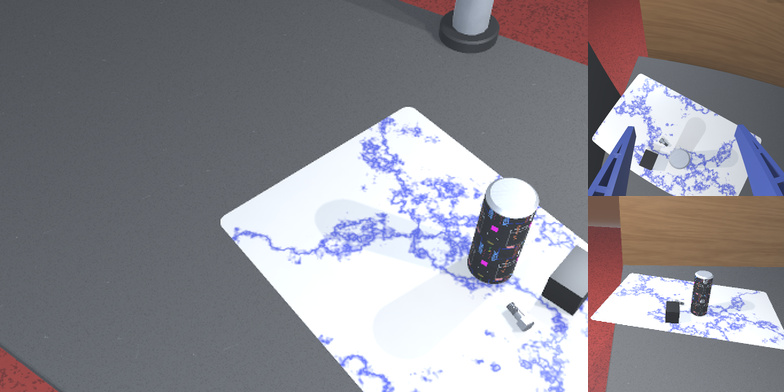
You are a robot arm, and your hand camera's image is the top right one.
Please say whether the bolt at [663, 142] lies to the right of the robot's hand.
no

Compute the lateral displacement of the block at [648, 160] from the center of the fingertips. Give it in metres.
0.082 m to the left

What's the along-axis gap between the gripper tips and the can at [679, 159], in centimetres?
15.1 cm

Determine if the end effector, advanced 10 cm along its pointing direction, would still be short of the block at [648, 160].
yes

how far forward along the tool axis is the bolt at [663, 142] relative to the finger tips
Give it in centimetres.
26.8 cm

